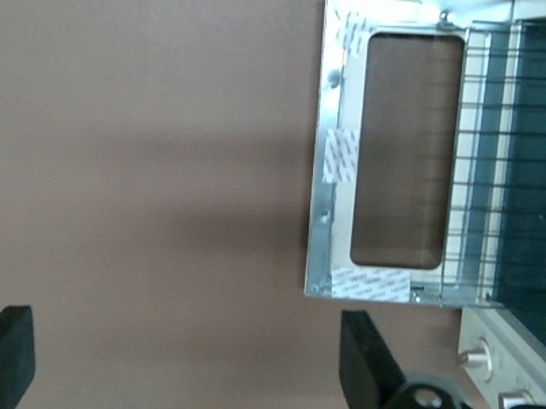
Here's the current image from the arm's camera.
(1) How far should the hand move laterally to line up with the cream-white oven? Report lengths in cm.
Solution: right: 24.5 cm
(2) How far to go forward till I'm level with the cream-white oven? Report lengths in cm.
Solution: 32.8 cm
